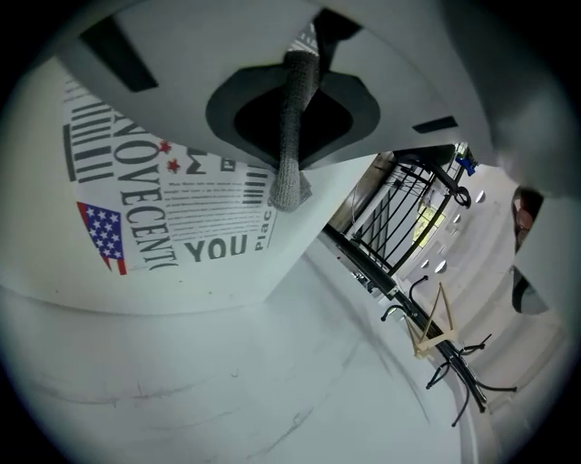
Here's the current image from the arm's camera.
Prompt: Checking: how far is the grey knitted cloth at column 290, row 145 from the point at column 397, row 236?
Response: 3.171 metres

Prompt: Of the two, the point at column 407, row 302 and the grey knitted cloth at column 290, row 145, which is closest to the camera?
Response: The grey knitted cloth at column 290, row 145

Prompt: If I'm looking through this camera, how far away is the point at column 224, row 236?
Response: 0.122 metres

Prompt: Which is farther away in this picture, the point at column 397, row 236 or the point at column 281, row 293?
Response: The point at column 397, row 236

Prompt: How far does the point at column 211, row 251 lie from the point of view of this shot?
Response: 0.123 metres

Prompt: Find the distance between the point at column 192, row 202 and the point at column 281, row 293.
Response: 0.394 metres

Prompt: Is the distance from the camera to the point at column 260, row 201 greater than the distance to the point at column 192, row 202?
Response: Yep

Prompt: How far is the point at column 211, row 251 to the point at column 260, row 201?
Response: 0.069 metres

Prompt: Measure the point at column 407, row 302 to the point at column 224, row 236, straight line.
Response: 0.587 metres

